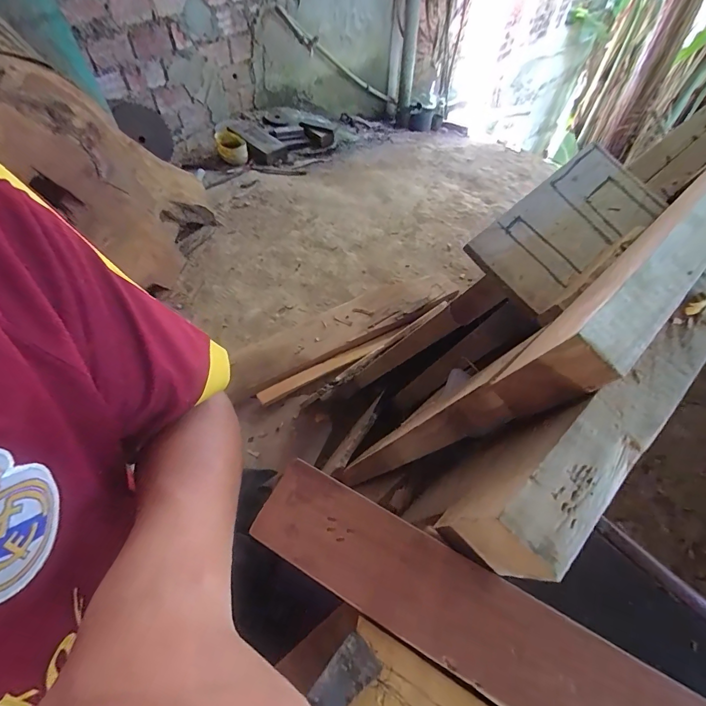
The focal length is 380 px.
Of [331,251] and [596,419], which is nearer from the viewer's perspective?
[596,419]

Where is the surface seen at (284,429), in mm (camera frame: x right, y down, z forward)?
(-189, 211, 1034)

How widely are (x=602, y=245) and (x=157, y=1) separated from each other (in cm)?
197.4

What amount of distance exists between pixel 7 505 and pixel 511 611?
0.253 metres

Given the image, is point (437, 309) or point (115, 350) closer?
point (115, 350)

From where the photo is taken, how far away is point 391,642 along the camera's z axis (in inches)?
8.25

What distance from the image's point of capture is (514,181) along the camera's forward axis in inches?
83.99

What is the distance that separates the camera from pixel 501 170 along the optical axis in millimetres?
2201

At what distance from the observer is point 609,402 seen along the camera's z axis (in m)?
0.220

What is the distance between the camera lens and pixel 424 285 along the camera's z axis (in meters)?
1.356

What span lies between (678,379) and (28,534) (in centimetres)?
35.9

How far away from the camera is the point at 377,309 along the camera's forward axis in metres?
1.245

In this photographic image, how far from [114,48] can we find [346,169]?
1066mm

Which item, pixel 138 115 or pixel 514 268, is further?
pixel 138 115

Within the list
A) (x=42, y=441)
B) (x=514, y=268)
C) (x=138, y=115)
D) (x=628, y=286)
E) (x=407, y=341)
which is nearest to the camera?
(x=42, y=441)

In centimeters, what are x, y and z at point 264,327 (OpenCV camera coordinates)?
(-30.7, -8.7, 129.8)

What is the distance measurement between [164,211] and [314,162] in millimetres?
818

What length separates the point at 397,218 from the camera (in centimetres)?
161.2

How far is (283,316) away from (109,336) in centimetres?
110.2

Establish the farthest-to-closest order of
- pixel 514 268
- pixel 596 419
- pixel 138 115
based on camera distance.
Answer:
pixel 138 115 > pixel 514 268 > pixel 596 419

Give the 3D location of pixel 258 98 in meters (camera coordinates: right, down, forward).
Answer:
(-0.514, -1.383, 2.039)

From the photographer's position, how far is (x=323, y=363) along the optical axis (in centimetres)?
113.9

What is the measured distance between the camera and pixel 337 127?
2305 millimetres
